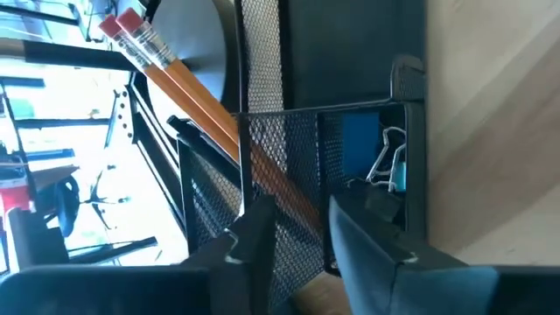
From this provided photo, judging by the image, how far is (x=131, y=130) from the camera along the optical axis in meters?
0.370

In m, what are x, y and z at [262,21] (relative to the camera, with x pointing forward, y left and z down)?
(0.230, 0.015, -0.113)

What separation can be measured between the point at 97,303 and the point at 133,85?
0.382 m

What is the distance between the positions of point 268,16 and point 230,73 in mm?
54

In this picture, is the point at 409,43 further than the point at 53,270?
Yes

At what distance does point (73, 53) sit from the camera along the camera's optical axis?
212mm

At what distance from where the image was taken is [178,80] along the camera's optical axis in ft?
0.357

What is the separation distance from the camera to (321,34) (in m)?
0.196

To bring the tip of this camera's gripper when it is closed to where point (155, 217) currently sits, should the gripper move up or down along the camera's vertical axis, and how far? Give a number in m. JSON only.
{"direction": "down", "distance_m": 0.056}

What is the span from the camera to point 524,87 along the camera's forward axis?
13.2 cm

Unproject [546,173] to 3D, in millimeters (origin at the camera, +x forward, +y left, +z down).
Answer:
(130, -123, 6)

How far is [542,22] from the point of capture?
12.6 cm

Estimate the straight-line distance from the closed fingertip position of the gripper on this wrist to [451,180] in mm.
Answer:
96

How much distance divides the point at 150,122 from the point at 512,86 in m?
0.345

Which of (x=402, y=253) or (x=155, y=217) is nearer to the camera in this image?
(x=402, y=253)

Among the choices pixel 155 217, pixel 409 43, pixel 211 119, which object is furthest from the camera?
pixel 155 217

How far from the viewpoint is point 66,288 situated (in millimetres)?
35

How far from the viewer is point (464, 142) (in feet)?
0.492

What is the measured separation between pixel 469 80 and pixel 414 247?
0.120m

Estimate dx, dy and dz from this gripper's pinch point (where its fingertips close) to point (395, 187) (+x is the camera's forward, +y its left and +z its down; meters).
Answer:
(0.041, -0.050, -0.004)

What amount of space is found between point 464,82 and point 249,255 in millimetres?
147

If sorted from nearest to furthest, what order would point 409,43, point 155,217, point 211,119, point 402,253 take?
1. point 402,253
2. point 211,119
3. point 409,43
4. point 155,217

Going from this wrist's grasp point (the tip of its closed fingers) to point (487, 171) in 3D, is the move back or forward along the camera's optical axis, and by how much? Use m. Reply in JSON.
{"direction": "forward", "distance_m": 0.035}

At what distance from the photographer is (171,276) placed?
3.5 centimetres

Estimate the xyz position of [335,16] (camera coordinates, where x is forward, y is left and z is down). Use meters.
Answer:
(0.187, -0.036, -0.095)

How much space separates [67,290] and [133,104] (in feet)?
1.241

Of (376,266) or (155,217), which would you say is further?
(155,217)
